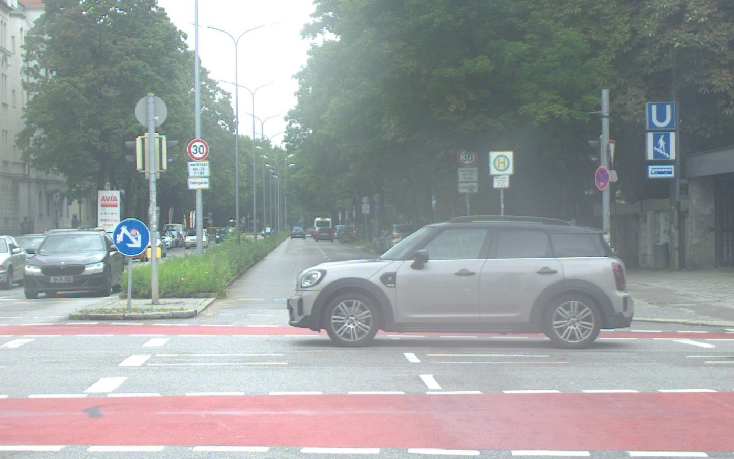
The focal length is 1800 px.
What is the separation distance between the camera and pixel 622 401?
50.9 ft

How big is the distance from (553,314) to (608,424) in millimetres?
8235

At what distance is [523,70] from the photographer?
46366 mm

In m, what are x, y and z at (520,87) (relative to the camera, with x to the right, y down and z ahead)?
(4.59, -4.23, 54.15)

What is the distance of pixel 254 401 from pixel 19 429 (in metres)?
2.58

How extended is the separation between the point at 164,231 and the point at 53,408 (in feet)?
46.3

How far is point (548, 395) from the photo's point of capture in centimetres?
1606

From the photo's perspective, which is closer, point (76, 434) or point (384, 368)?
point (76, 434)

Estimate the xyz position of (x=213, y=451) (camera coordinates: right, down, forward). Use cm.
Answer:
(-102, 147, 1196)

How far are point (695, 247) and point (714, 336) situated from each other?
2354 cm

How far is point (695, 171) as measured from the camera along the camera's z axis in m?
47.3

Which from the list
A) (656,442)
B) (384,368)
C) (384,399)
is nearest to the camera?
(656,442)

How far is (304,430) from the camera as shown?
13.3 m

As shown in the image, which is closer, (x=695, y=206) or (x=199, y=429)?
(x=199, y=429)

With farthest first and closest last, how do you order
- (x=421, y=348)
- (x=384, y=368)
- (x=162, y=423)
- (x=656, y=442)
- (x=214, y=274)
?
(x=214, y=274), (x=421, y=348), (x=384, y=368), (x=162, y=423), (x=656, y=442)

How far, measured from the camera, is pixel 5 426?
1359 cm

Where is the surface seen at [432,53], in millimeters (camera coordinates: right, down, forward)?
(1693, -4514, 46663)

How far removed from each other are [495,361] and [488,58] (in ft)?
89.1

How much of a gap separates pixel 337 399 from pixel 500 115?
1256 inches

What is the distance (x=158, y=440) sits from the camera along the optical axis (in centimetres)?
1254

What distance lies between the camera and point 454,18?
45.8m

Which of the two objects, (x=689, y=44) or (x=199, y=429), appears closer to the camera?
(x=199, y=429)

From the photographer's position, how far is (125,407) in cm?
1501
